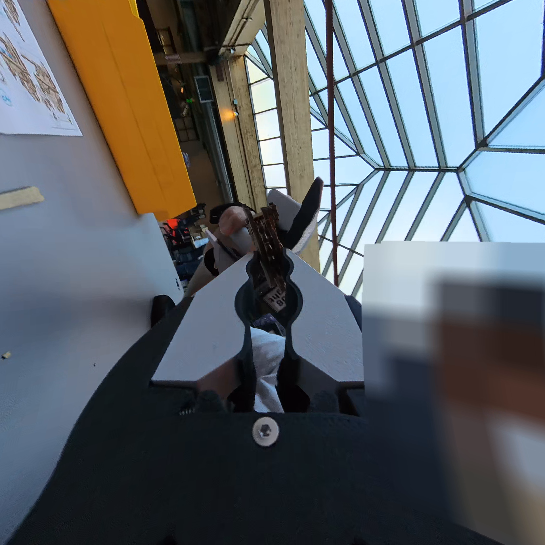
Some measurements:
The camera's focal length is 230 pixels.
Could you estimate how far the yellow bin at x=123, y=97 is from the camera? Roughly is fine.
Roughly 33 centimetres from the viewpoint.

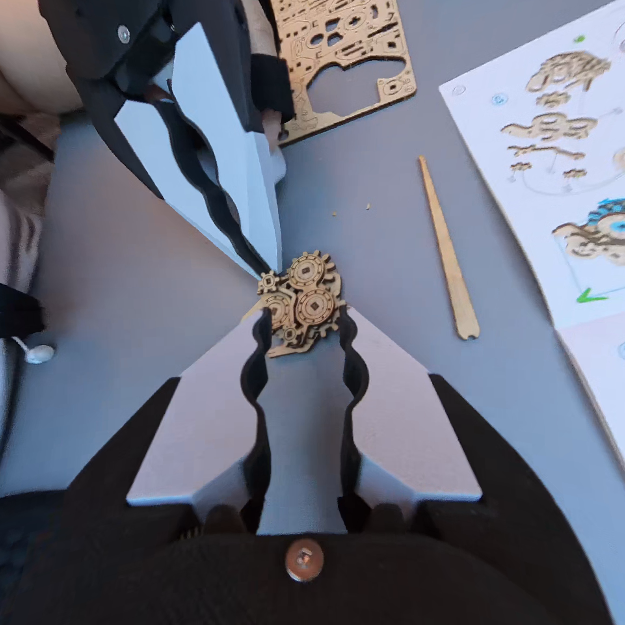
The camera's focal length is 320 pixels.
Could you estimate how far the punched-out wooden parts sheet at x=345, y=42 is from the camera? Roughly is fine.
Roughly 23 centimetres from the viewpoint.

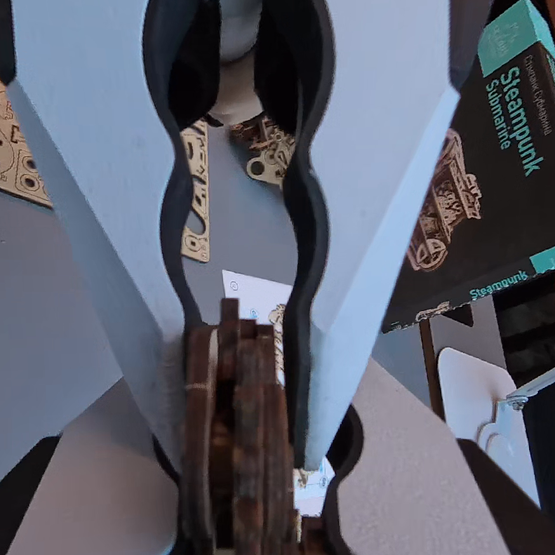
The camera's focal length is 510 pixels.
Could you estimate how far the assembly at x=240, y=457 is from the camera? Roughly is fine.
Roughly 6 centimetres from the viewpoint.

